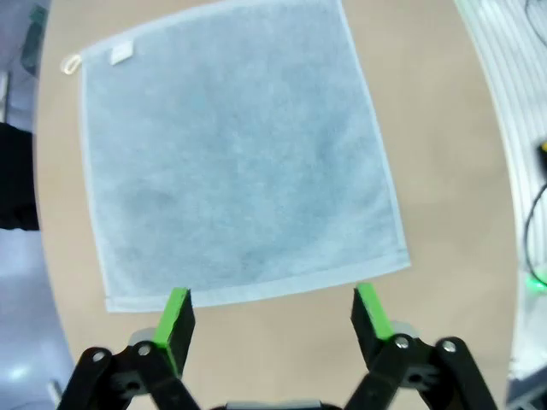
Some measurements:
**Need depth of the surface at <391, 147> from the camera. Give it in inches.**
12.0 inches

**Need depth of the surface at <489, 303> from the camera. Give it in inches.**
11.8 inches

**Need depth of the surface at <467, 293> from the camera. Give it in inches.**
11.8 inches

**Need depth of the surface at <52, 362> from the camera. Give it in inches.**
51.1 inches

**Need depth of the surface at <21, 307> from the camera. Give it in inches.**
51.1 inches

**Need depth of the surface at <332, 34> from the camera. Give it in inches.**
12.2 inches

